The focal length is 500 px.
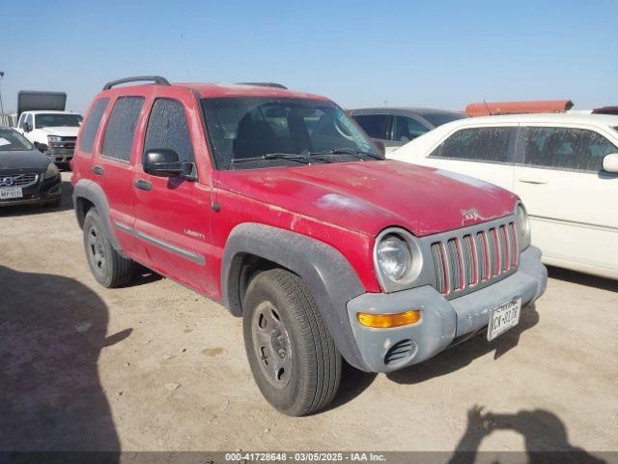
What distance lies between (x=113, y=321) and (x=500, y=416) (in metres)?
3.06

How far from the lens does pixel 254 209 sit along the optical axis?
114 inches

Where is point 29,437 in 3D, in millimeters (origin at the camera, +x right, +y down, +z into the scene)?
(-1514, 1111, 2727)

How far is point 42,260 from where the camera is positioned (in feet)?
19.5

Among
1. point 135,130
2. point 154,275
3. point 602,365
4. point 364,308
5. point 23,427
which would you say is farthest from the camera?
point 154,275

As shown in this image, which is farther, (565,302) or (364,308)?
(565,302)

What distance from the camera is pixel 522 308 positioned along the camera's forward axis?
10.1 ft

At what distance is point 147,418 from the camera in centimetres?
291

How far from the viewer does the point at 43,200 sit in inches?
336

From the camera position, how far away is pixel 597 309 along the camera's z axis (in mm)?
4332

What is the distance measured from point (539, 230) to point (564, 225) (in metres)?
0.23

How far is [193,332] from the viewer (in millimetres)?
4016

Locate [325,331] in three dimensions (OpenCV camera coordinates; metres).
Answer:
(0.09, 0.51, 2.61)

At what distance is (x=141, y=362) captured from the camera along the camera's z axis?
3555mm

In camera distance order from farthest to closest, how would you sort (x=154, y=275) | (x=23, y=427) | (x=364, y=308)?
1. (x=154, y=275)
2. (x=23, y=427)
3. (x=364, y=308)

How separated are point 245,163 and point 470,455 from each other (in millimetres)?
2166

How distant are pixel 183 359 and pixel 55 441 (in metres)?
1.03

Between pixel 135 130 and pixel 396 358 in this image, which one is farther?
pixel 135 130

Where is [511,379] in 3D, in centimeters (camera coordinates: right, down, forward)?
(131, 95, 325)

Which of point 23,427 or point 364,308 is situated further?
point 23,427

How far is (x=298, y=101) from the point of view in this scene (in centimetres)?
404

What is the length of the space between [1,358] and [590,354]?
419 cm

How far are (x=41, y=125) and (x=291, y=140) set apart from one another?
13767mm
